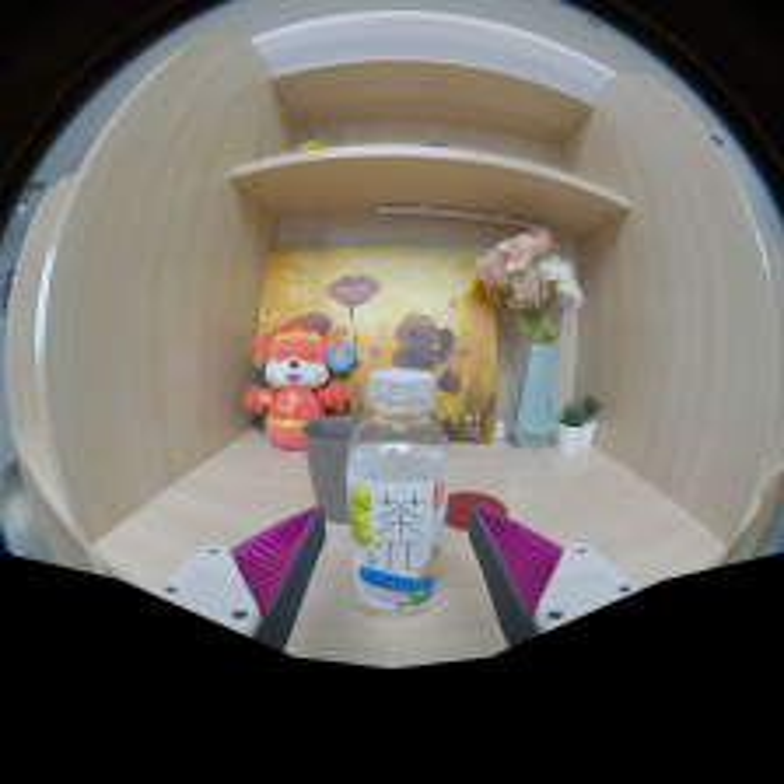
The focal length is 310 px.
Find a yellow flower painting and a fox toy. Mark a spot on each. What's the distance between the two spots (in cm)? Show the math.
Yellow flower painting: pixel (425, 309), depth ≈ 59.4 cm
Fox toy: pixel (299, 362), depth ≈ 49.2 cm
Offset across the image ≈ 24.8 cm
Depth offset = 59.4 - 49.2 = 10.2 cm
Straight-line distance = √(offset across the image² + depth offset²) = √(24.8² + 10.2²) = 26.8 cm
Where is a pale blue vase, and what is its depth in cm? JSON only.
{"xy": [533, 421], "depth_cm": 53.0}
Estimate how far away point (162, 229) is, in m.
0.268
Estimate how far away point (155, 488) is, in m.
0.299
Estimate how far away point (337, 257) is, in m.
0.610
